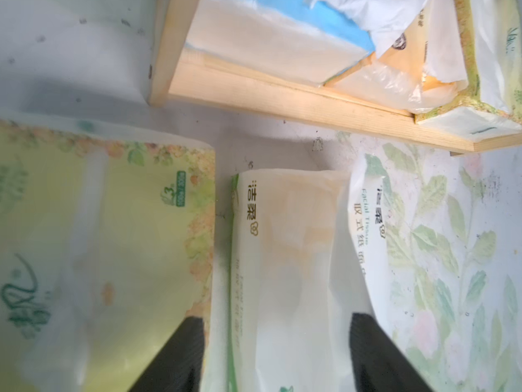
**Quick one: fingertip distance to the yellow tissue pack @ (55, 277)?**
82mm

